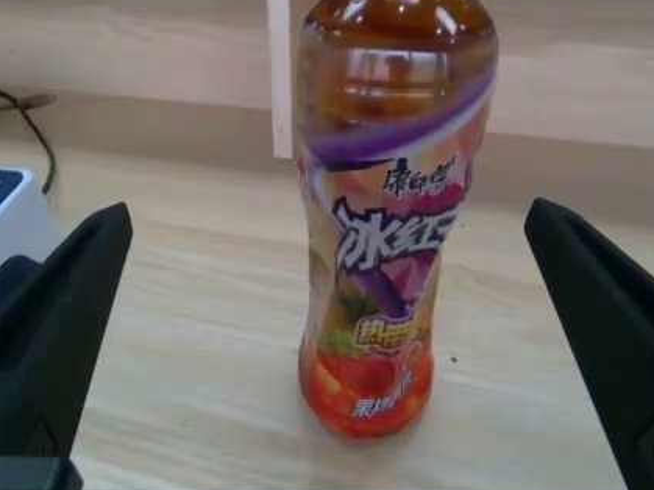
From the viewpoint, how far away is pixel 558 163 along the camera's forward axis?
423 mm

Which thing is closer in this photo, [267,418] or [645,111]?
[267,418]

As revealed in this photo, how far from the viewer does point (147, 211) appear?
0.375 m

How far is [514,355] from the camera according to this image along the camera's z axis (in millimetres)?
267

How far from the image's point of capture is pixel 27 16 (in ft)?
1.775

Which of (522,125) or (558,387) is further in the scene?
(522,125)

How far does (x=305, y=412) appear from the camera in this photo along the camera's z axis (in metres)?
0.239

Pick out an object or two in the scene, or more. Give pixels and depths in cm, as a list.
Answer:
- bottle (387, 192): 14.8 cm

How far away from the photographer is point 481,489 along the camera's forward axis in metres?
0.213

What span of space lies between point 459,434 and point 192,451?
0.119 metres

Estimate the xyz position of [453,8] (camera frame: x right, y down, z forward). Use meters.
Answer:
(0.032, -0.060, 0.131)

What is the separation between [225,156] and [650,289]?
1.275ft

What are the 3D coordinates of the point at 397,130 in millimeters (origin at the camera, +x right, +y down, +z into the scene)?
(18, -30, 136)

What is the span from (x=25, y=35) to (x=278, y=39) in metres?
0.368

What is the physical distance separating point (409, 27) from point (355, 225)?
0.194 feet

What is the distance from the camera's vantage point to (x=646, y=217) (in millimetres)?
362

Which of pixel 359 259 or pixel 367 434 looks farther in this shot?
pixel 367 434

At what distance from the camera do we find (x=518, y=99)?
0.447 metres
